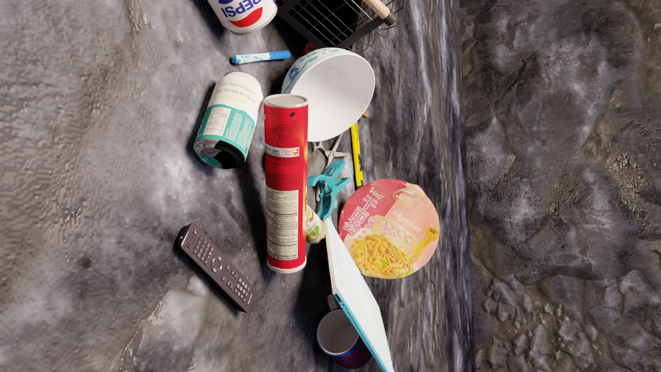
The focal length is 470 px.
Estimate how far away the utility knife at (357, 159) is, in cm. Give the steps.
Edge pixels: (353, 124), (359, 187)
Physical size parallel to the image plane ≈ 12.6 cm
Size in pixels = √((359 − 353)² + (187 − 124)²) = 63 px
Distance = focal length × physical size / size in pixels = 470 × 12.6 / 63 = 94.0 cm
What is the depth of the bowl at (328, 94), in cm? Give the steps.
Edge pixels: (281, 93), (354, 52)
Physical size parallel to the image plane ≈ 12.1 cm
Size in pixels = √((354 − 281)² + (93 − 52)²) = 84 px
Distance = focal length × physical size / size in pixels = 470 × 12.1 / 84 = 67.7 cm
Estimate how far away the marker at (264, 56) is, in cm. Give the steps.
Edge pixels: (230, 60), (291, 54)
Physical size parallel to the image plane ≈ 8.1 cm
Size in pixels = √((291 − 230)² + (60 − 54)²) = 61 px
Distance = focal length × physical size / size in pixels = 470 × 8.1 / 61 = 62.4 cm
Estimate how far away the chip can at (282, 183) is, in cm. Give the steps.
Edge pixels: (285, 94), (285, 273)
Physical size parallel to the image plane ≈ 21.6 cm
Size in pixels = 273 − 94 = 179 px
Distance = focal length × physical size / size in pixels = 470 × 21.6 / 179 = 56.7 cm
